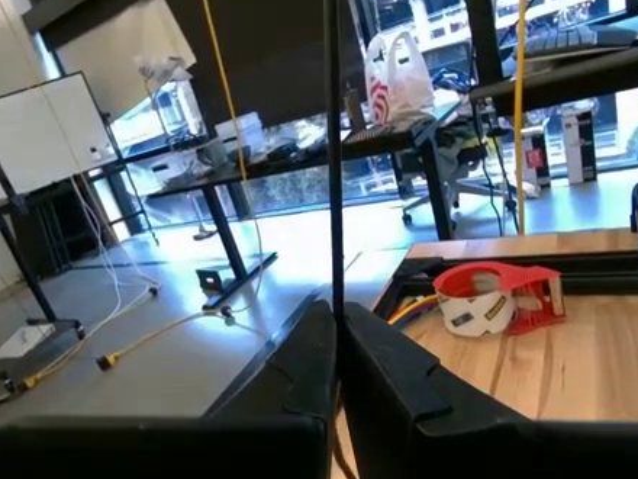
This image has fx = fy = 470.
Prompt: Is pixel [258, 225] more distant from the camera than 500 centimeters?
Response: no

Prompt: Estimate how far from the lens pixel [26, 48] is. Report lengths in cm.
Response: 384.0

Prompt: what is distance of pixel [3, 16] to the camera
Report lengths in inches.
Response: 148.1

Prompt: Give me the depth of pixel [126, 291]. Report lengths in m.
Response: 2.912

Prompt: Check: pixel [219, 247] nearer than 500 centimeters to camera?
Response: yes

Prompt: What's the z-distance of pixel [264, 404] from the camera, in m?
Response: 0.060

